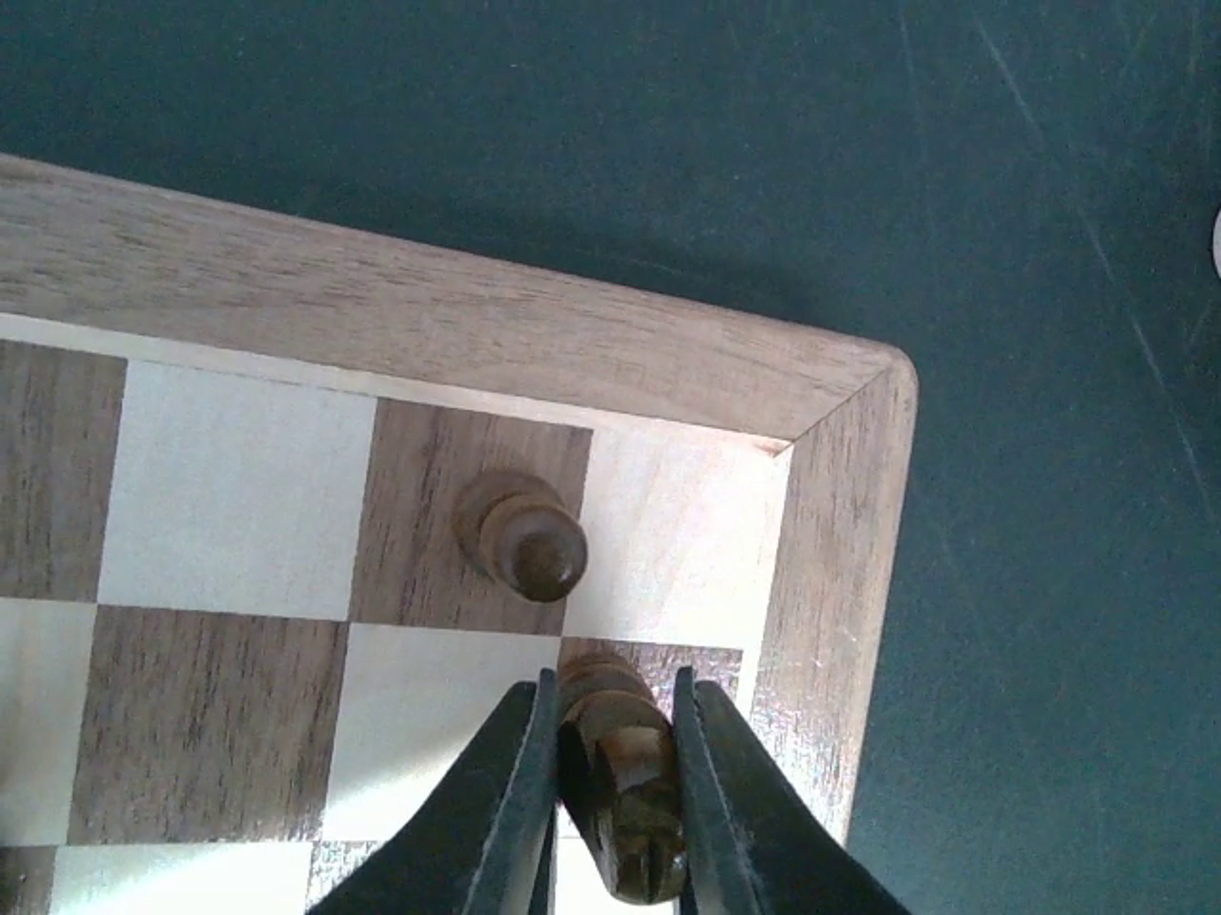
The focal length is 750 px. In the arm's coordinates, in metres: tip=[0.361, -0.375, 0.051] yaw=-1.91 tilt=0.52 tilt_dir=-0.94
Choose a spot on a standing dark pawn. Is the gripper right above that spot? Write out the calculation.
Standing dark pawn: pixel (523, 538)
Where the gripper would land: (618, 720)
Error right in the picture ≈ -0.014 m
Error up in the picture ≈ 0.025 m
Picture right, in the arm's axes = (cos(yaw), sin(yaw)) = (cos(-1.91), sin(-1.91)) = (-0.333, -0.943)
Picture up, in the arm's axes = (-sin(yaw), cos(yaw)) = (0.943, -0.333)
Move = error right * picture right + error up * picture up = -0.014 * (-0.333, -0.943) + 0.025 * (0.943, -0.333) = (0.028, 0.005) m
New position = tip + move = (0.361, -0.375) + (0.028, 0.005) = (0.389, -0.370) m
Distance to move = sqrt(0.028^2 + 0.005^2) = 0.028 m
Lined up (within 0.02 m)? 0.028 >= 0.02, so no
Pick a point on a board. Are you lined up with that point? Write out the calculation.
Board: pixel (475, 315)
Where the gripper would land: (618, 720)
Error right in the picture ≈ -0.015 m
Error up in the picture ≈ 0.053 m
Picture right, in the arm's axes = (cos(yaw), sin(yaw)) = (cos(-1.91), sin(-1.91)) = (-0.333, -0.943)
Picture up, in the arm's axes = (-sin(yaw), cos(yaw)) = (0.943, -0.333)
Move = error right * picture right + error up * picture up = -0.015 * (-0.333, -0.943) + 0.053 * (0.943, -0.333) = (0.055, -0.004) m
New position = tip + move = (0.361, -0.375) + (0.055, -0.004) = (0.416, -0.379) m
Distance to move = sqrt(0.055^2 + (-0.004)^2) = 0.055 m
Lined up (within 0.02 m)? 0.055 >= 0.02, so no
